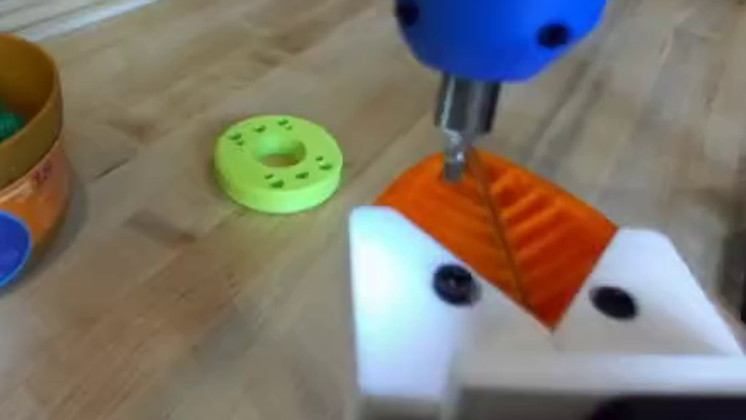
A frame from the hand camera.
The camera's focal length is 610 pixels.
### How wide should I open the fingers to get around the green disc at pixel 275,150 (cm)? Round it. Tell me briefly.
Close to 8 cm.

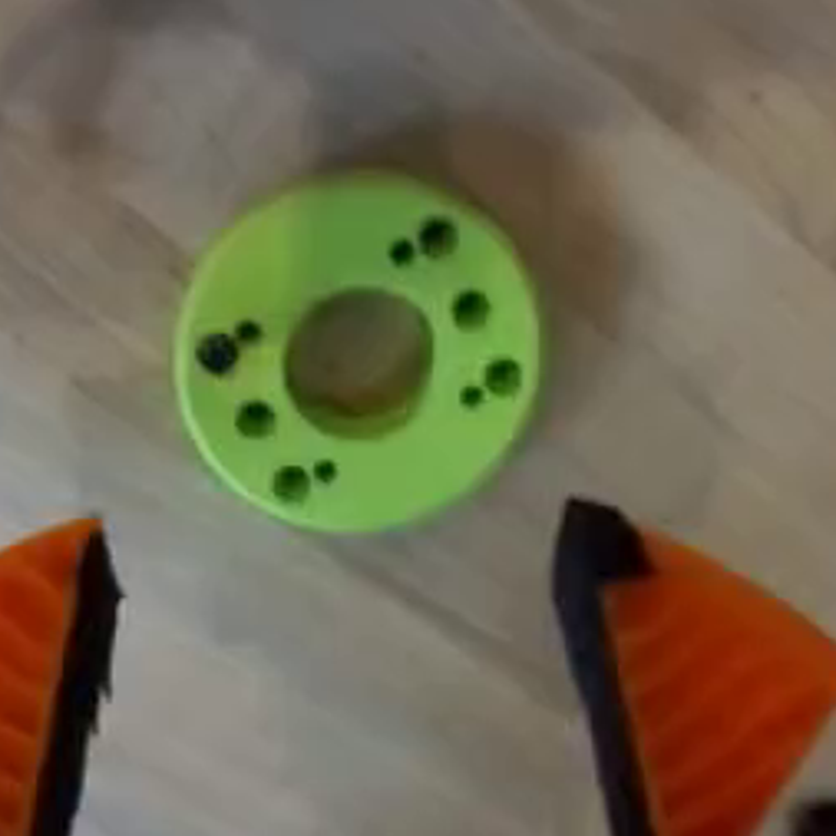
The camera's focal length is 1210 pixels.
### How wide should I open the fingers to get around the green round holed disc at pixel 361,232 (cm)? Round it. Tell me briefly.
Close to 9 cm.

